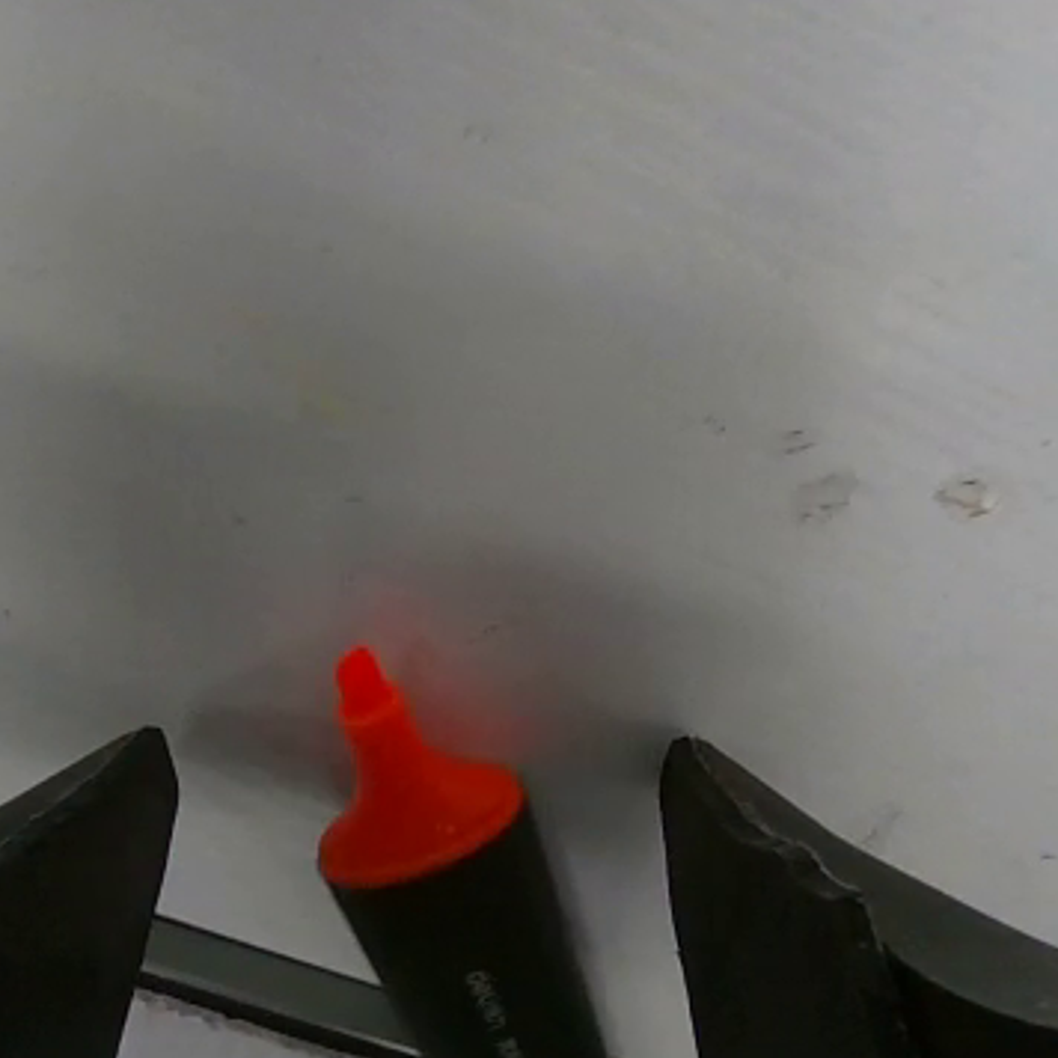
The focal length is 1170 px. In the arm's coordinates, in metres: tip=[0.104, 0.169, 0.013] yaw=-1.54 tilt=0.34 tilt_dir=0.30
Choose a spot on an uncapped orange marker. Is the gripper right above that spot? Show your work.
Uncapped orange marker: pixel (471, 979)
Going straight down, the gripper lands at: (415, 767)
Offset right in the picture ≈ 0.009 m
Offset up in the picture ≈ -0.022 m
Picture right, in the arm's axes = (cos(yaw), sin(yaw)) = (cos(-1.54), sin(-1.54)) = (0.031, -1.000)
Picture up, in the arm's axes = (-sin(yaw), cos(yaw)) = (1.000, 0.031)
Move = offset right × picture right + offset up × picture up = 0.009 × (0.031, -1.000) + (-0.022) × (1.000, 0.031) = (-0.022, -0.010) m
Goal = tip + move = (0.104, 0.169) + (-0.022, -0.010) = (0.082, 0.159) m
Length of the move = √((-0.022)² + (-0.010)²) = 0.024 m
Lined up (within 0.02 m)? 0.024 ≥ 0.02, so no
